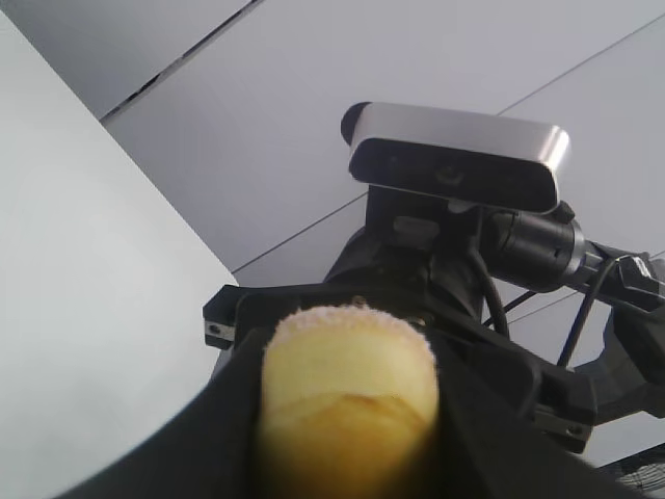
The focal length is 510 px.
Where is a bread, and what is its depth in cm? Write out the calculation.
Location: (349, 385)
Endpoints: (261, 401), (439, 401)
Apparent size = 439 - 261 = 178 px
Real size: about 3.0 cm
Depth = focal length * real size / apparent size = 510 * 3.0 / 178 = 8.6 cm
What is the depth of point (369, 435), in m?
0.08
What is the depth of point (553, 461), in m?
0.07
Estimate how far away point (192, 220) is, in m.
0.91
